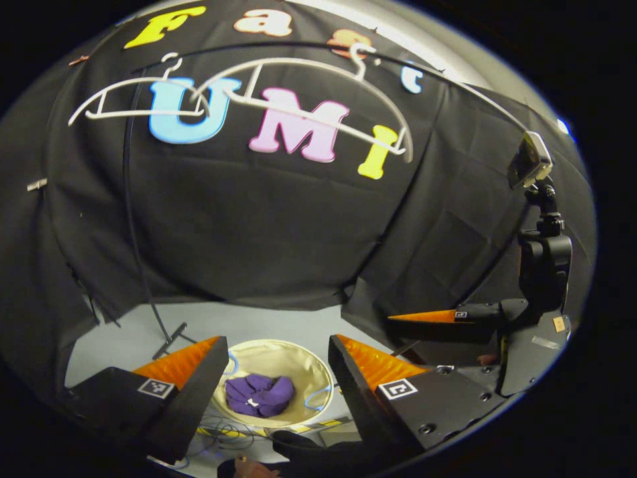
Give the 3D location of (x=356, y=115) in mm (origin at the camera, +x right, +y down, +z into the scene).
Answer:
(178, -556, 710)

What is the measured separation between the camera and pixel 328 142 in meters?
0.75

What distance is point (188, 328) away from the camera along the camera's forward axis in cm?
94.5

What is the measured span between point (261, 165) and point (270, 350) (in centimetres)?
75.7

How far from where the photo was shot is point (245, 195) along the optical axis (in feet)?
2.53

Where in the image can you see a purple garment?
(259, 394)

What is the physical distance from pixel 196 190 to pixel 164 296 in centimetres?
75.5

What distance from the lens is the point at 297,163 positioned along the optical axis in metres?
0.77

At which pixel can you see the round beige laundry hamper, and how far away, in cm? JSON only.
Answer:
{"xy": [279, 354], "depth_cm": 62.7}

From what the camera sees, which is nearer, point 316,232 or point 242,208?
point 242,208

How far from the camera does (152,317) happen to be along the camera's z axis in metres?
0.89

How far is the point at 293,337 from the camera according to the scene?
113.5 cm

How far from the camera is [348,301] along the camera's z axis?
4.804 feet

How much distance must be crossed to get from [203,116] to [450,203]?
3.764 feet

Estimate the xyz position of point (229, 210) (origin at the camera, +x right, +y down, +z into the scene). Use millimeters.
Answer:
(-350, -130, 786)

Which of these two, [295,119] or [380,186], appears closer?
[295,119]

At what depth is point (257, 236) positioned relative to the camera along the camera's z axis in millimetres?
911

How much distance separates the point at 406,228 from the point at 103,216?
1484 millimetres

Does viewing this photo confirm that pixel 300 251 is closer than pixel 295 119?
No
